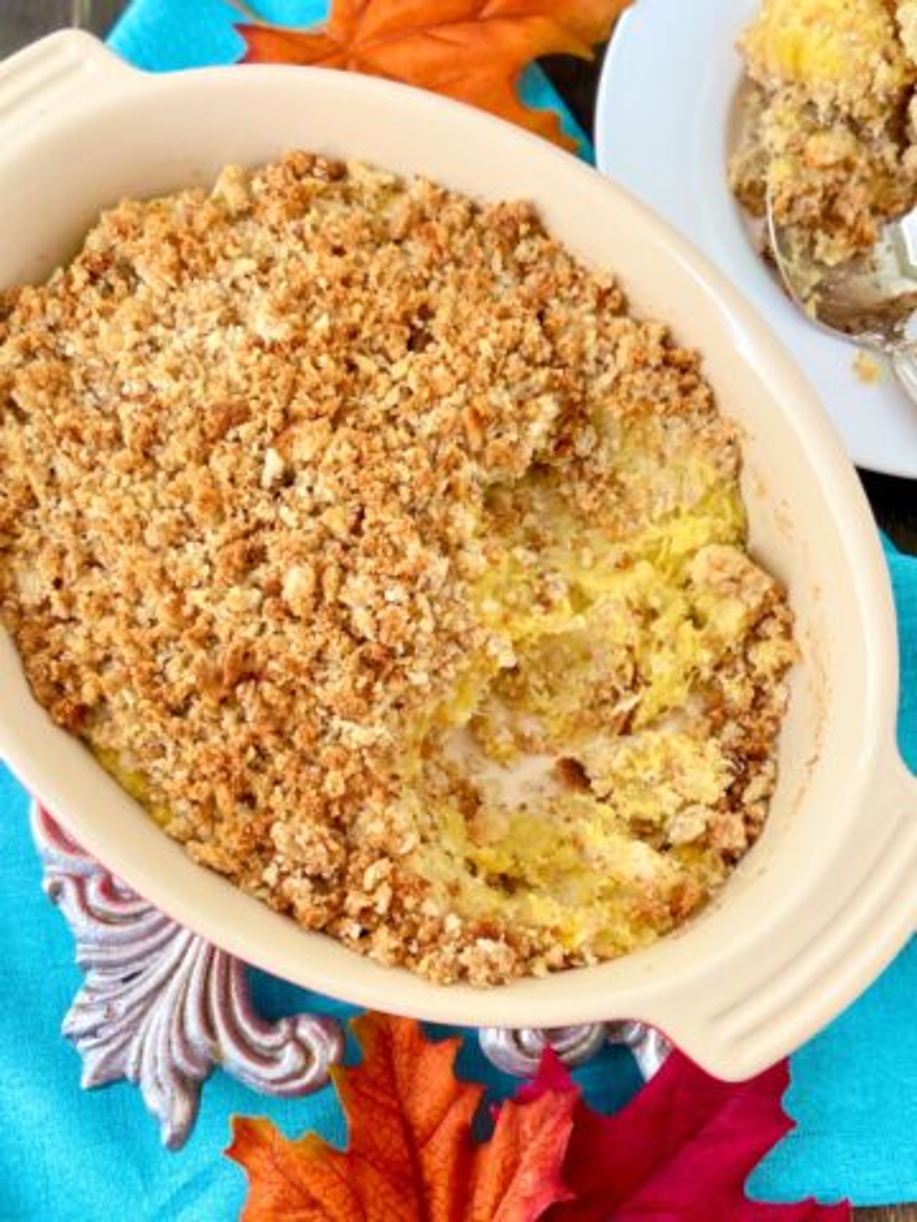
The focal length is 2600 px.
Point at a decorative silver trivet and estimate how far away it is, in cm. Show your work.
Location: (212, 1009)
Opposite edges: (85, 973), (650, 1075)
Apparent span = √((650 − 85)² + (1075 − 973)²) = 574 px
Real span ≈ 15.5 cm
Distance = focal length × real span ÷ apparent span = 2600 × 15.5 ÷ 574 = 70.2 cm
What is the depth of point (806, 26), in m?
0.74
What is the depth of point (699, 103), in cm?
76.3
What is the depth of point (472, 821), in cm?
68.1
